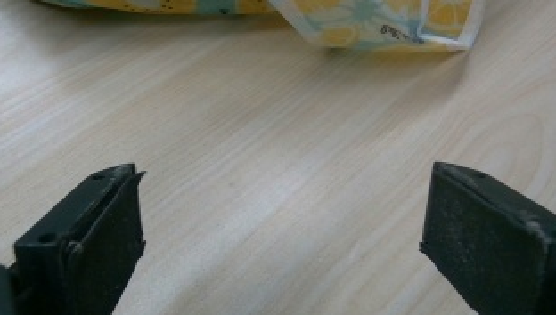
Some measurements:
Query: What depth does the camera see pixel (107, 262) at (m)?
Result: It's about 0.08 meters away.
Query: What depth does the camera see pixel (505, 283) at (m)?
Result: It's about 0.07 meters away.
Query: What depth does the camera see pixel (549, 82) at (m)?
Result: It's about 0.19 meters away.
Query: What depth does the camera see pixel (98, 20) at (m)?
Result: It's about 0.19 meters away.
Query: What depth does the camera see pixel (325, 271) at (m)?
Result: It's about 0.13 meters away.
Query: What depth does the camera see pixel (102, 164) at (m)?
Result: It's about 0.15 meters away.
